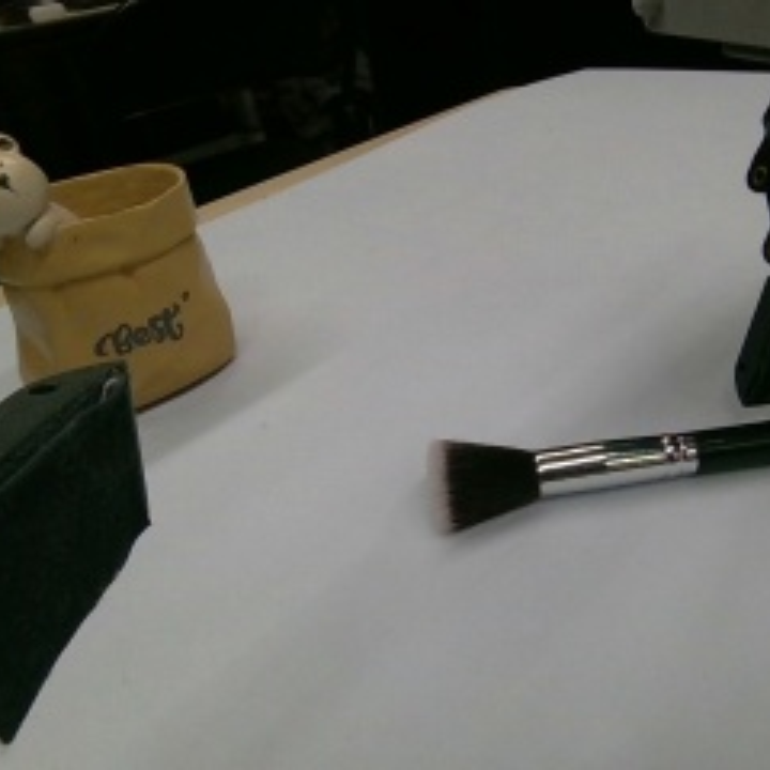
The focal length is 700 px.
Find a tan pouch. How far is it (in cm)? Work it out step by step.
Location: (113, 296)
Opposite edges: (15, 318), (206, 264)
Apparent size = √((206 - 15)² + (318 - 264)²) = 198 px
Actual size ≈ 7.0 cm
Distance from the camera = focal length × actual size / apparent size = 700 × 7.0 / 198 = 24.7 cm
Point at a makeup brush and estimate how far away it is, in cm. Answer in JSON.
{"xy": [495, 479], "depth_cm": 20.1}
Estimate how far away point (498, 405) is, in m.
0.250
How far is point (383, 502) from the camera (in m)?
0.217
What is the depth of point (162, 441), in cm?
25.9
